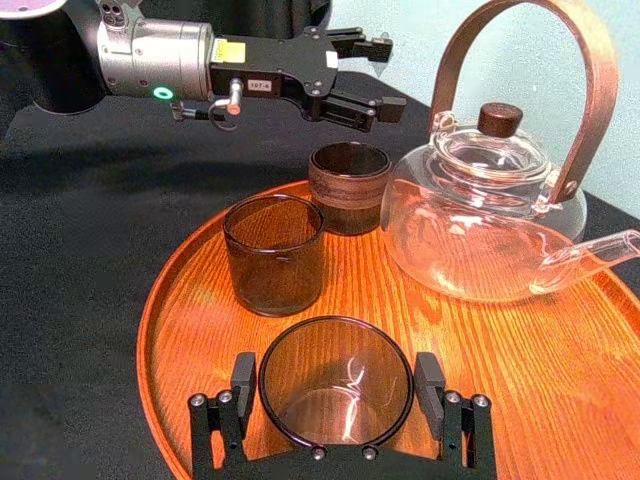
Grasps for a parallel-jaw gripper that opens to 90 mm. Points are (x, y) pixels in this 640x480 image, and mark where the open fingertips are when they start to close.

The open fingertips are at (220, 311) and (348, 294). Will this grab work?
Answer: No

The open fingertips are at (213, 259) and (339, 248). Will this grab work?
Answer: Yes

